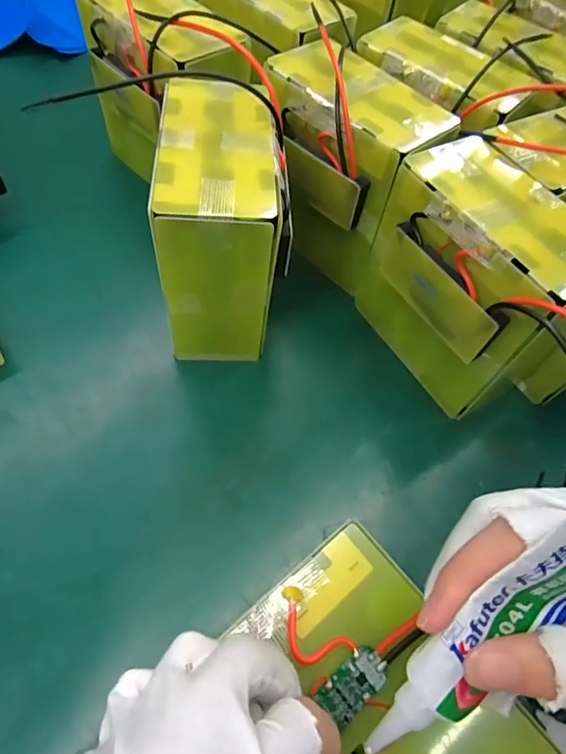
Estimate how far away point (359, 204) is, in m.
0.34
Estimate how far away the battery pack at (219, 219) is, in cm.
34.6
